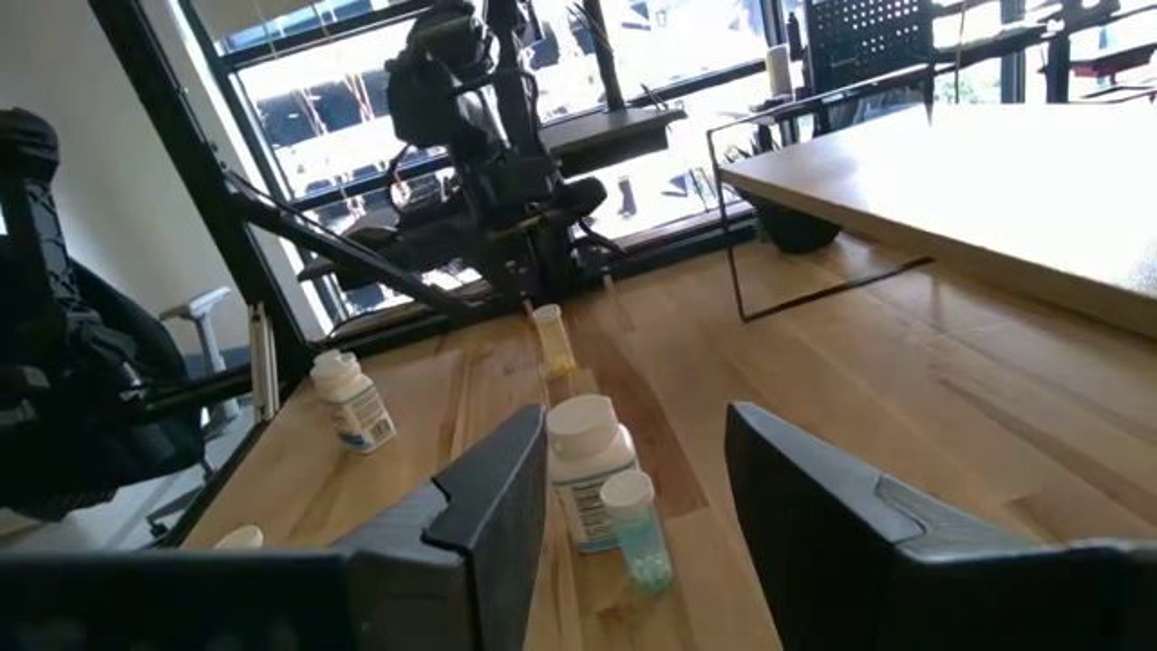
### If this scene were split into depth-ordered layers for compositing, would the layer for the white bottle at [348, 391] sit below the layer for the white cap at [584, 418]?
yes

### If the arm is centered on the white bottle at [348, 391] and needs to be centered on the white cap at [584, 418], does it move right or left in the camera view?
right

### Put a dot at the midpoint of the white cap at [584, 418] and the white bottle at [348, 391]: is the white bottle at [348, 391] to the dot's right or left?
left

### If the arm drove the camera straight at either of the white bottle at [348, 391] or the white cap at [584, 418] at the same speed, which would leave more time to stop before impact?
the white bottle

